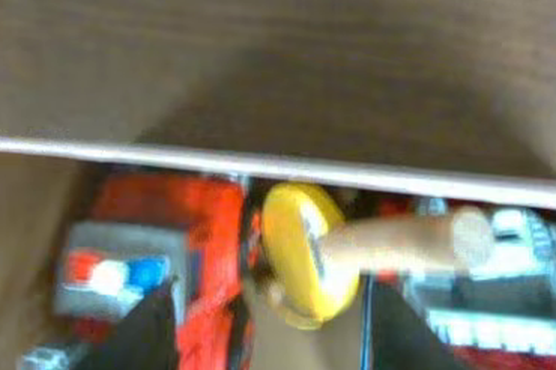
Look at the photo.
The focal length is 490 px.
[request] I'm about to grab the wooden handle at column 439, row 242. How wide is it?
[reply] 0.5 inches
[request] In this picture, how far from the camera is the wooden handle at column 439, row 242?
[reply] 4.6 inches
